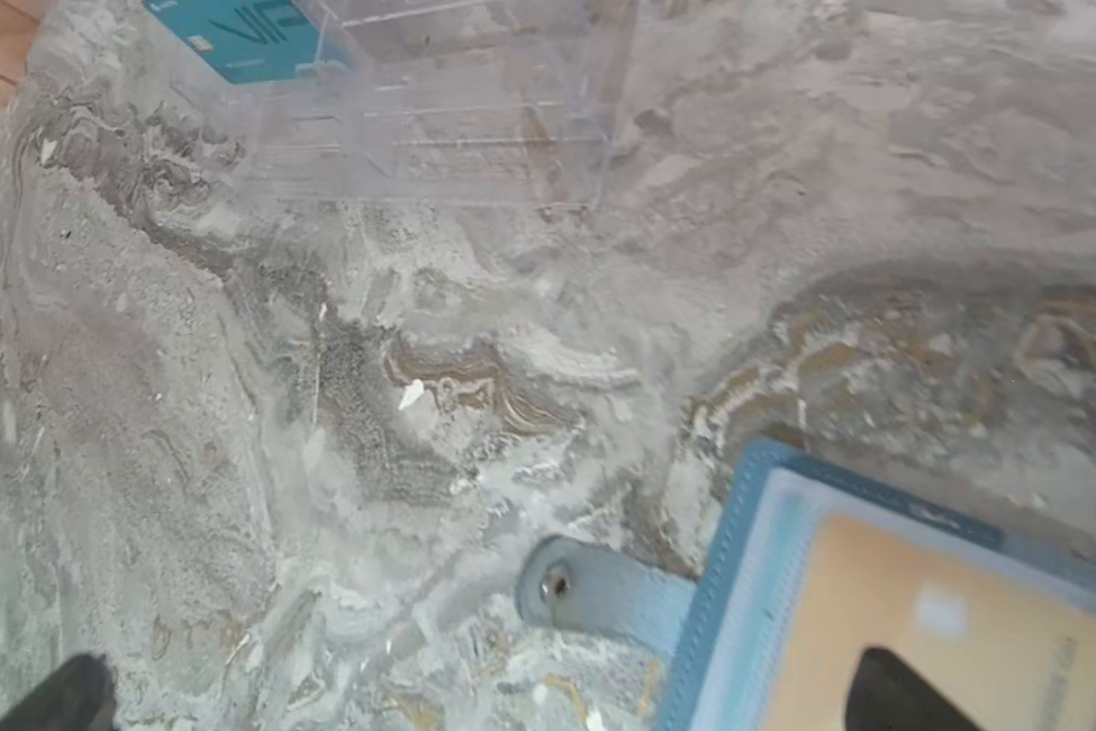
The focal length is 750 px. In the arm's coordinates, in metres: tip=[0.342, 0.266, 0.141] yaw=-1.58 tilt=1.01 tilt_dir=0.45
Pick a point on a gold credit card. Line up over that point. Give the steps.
Gold credit card: pixel (1017, 653)
Going straight down, the gripper lands at: (739, 646)
Gap right in the picture: about 0.056 m
Gap up in the picture: about 0.000 m
Picture right, in the arm's axes = (cos(yaw), sin(yaw)) = (cos(-1.58), sin(-1.58)) = (-0.009, -1.000)
Picture up, in the arm's axes = (-sin(yaw), cos(yaw)) = (1.000, -0.009)
Move = gap right * picture right + gap up * picture up = 0.056 * (-0.009, -1.000) + 0.000 * (1.000, -0.009) = (-0.001, -0.056) m
Goal = tip + move = (0.342, 0.266) + (-0.001, -0.056) = (0.341, 0.210) m
Length of the move = sqrt((-0.001)^2 + (-0.056)^2) = 0.056 m
Lined up before moving (within 0.02 m)? 0.056 >= 0.02, so no
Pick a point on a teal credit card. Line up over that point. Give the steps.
Teal credit card: pixel (238, 20)
Going straight down, the gripper lands at: (739, 646)
Gap right in the picture: about -0.157 m
Gap up in the picture: about 0.215 m
Picture right, in the arm's axes = (cos(yaw), sin(yaw)) = (cos(-1.58), sin(-1.58)) = (-0.009, -1.000)
Picture up, in the arm's axes = (-sin(yaw), cos(yaw)) = (1.000, -0.009)
Move = gap right * picture right + gap up * picture up = -0.157 * (-0.009, -1.000) + 0.215 * (1.000, -0.009) = (0.216, 0.155) m
Goal = tip + move = (0.342, 0.266) + (0.216, 0.155) = (0.558, 0.421) m
Length of the move = sqrt(0.216^2 + 0.155^2) = 0.266 m
Lined up before moving (within 0.02 m)? 0.266 >= 0.02, so no
